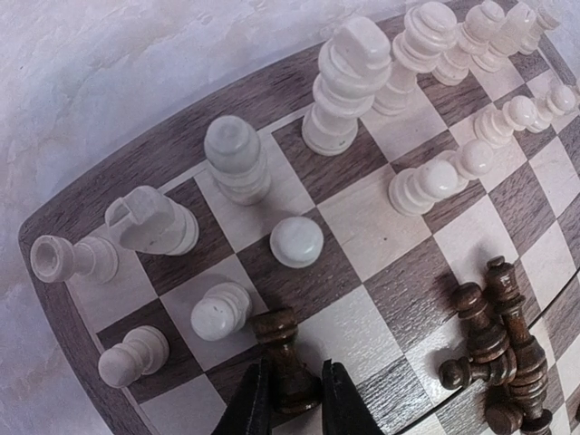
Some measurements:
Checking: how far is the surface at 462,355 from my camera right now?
approximately 10.0 centimeters

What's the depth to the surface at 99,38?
approximately 13.8 centimeters

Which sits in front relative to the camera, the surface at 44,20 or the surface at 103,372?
the surface at 103,372

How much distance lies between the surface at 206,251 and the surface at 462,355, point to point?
approximately 10.0 centimeters

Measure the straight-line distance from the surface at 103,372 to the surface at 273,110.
approximately 10.0 centimeters

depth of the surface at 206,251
approximately 10.2 centimeters

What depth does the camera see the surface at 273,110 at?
approximately 10.9 centimeters

